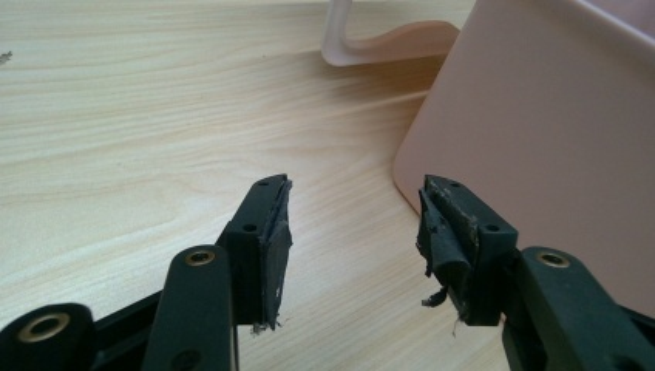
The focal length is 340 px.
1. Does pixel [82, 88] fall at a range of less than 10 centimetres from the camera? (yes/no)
No
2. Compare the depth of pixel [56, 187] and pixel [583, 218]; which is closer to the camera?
For pixel [56, 187] versus pixel [583, 218], closer to the camera is pixel [583, 218].
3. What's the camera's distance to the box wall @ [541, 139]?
The camera sees the box wall @ [541, 139] at a depth of 12.7 centimetres.
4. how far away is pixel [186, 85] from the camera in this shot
Pixel [186, 85] has a depth from the camera of 23.0 centimetres.
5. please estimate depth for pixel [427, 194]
The distance between the lens and pixel [427, 194] is 10.5 centimetres.
